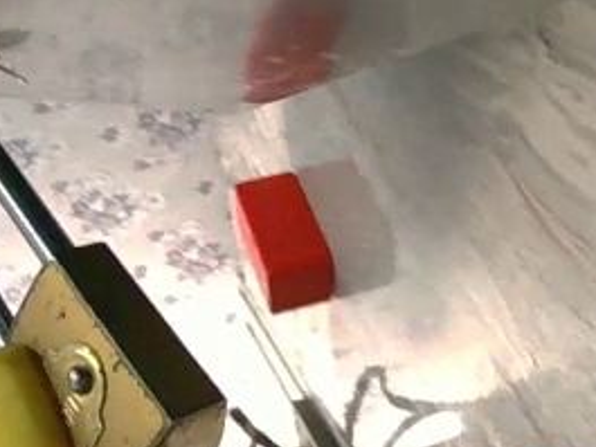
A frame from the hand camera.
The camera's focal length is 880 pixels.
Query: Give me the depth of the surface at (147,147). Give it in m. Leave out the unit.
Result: 0.692
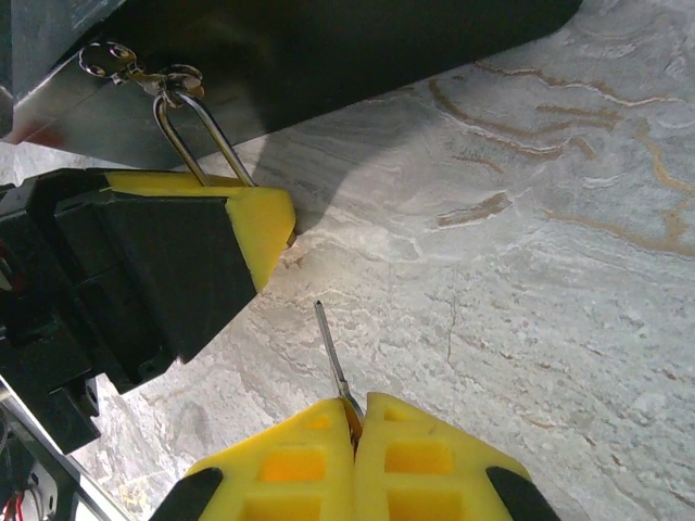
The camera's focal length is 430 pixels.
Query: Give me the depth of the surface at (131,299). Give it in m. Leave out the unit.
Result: 0.130
